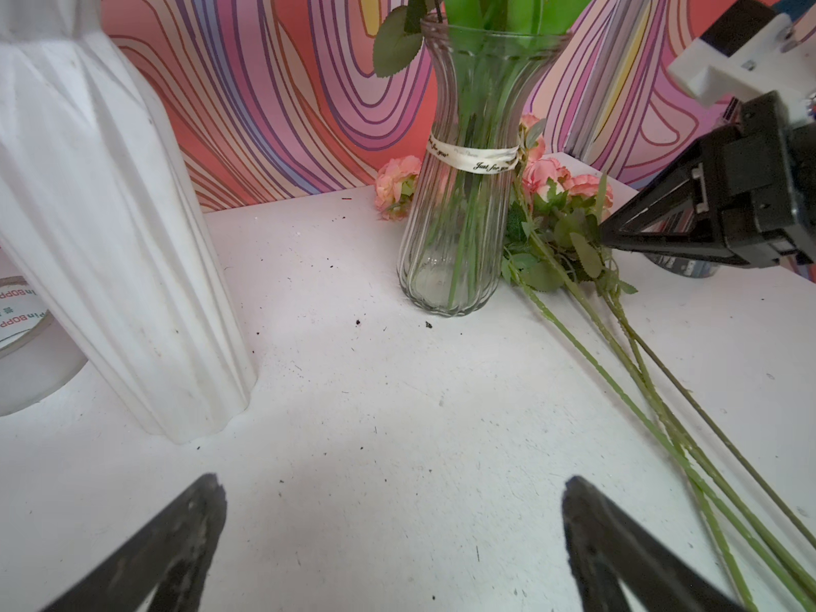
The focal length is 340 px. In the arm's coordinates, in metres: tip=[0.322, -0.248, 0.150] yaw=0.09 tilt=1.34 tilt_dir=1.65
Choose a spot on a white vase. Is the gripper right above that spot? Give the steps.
White vase: pixel (39, 118)
Spot straight below the gripper: (366, 610)
Error right in the picture ≈ -0.121 m
Error up in the picture ≈ 0.082 m
Picture right, in the arm's axes = (cos(yaw), sin(yaw)) = (cos(0.09), sin(0.09)) = (0.996, 0.090)
Picture up, in the arm's axes = (-sin(yaw), cos(yaw)) = (-0.090, 0.996)
Move = error right · picture right + error up · picture up = -0.121 · (0.996, 0.090) + 0.082 · (-0.090, 0.996) = (-0.128, 0.071) m
Target = tip + move = (0.322, -0.248) + (-0.128, 0.071) = (0.194, -0.177) m
Distance to move = √((-0.128)² + 0.071²) = 0.146 m
Lined up (within 0.02 m)? 0.146 ≥ 0.02, so no
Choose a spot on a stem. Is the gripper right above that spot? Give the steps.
Stem: pixel (757, 477)
Spot straight below the gripper: (366, 610)
Error right in the picture ≈ 0.270 m
Error up in the picture ≈ 0.069 m
Picture right, in the arm's axes = (cos(yaw), sin(yaw)) = (cos(0.09), sin(0.09)) = (0.996, 0.090)
Picture up, in the arm's axes = (-sin(yaw), cos(yaw)) = (-0.090, 0.996)
Move = error right · picture right + error up · picture up = 0.270 · (0.996, 0.090) + 0.069 · (-0.090, 0.996) = (0.263, 0.093) m
Target = tip + move = (0.322, -0.248) + (0.263, 0.093) = (0.585, -0.155) m
Distance to move = √(0.263² + 0.093²) = 0.279 m
Lined up (within 0.02 m)? 0.279 ≥ 0.02, so no
